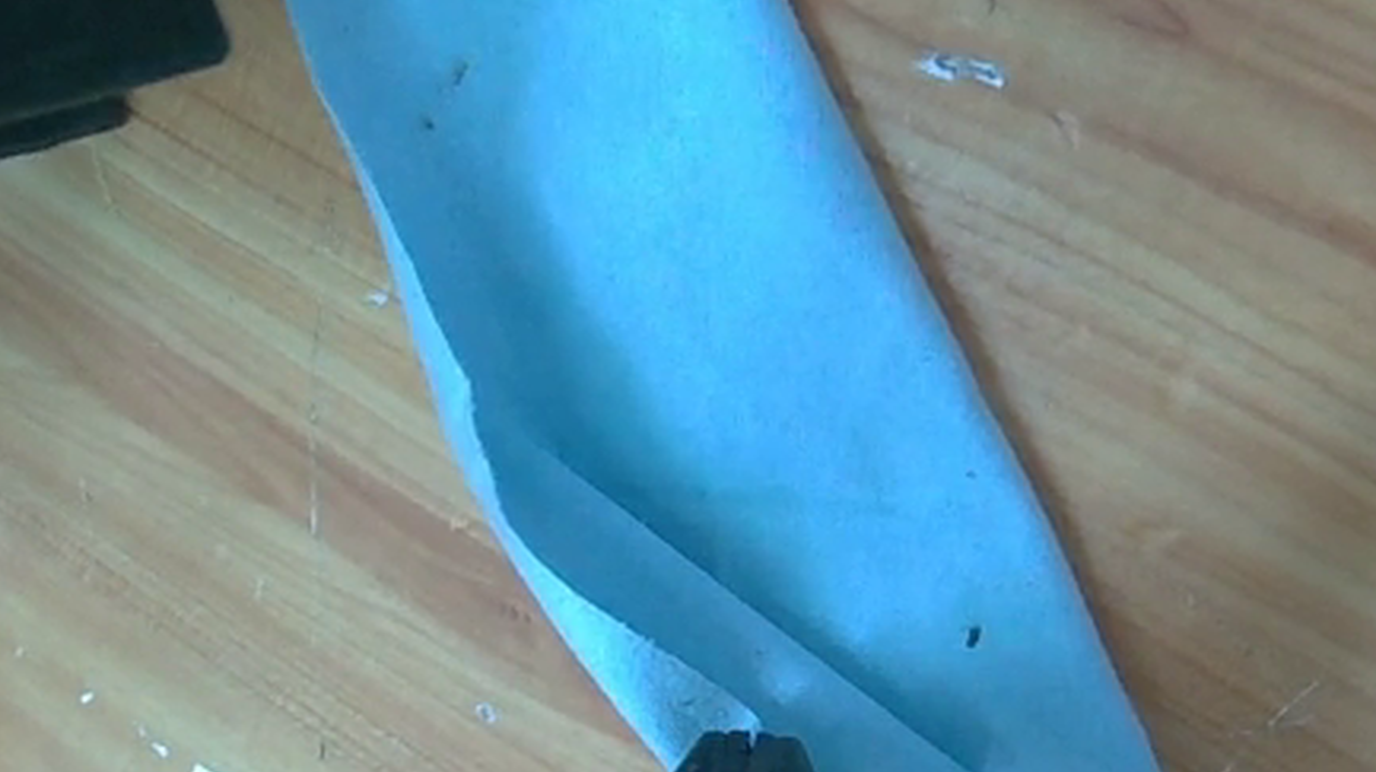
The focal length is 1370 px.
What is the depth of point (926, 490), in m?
0.152
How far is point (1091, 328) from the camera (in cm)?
14.4
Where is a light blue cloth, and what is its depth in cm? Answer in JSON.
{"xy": [732, 449], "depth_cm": 15.8}
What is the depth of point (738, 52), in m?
0.146
